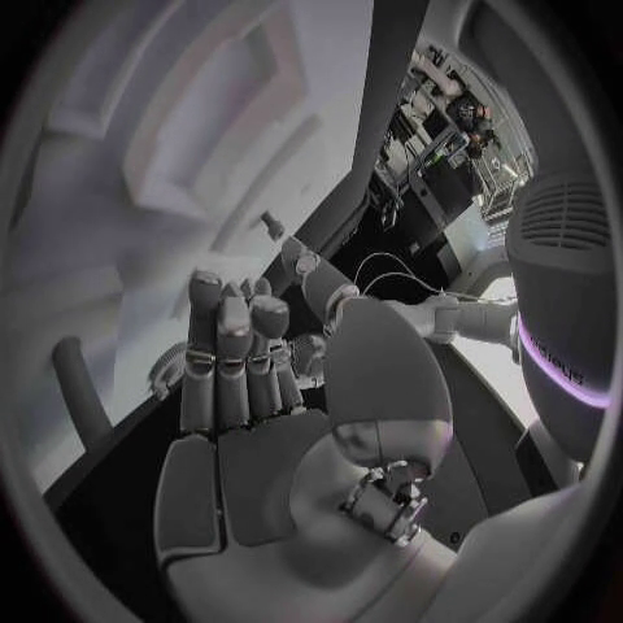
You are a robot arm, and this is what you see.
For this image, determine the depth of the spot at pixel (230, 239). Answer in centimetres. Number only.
12.2
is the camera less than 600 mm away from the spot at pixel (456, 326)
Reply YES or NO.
YES
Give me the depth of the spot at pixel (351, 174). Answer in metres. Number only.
0.262
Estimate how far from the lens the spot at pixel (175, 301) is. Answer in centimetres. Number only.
12.2
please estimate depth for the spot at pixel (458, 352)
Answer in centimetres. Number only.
162.4
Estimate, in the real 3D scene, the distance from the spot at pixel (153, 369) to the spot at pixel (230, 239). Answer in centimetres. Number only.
15.5
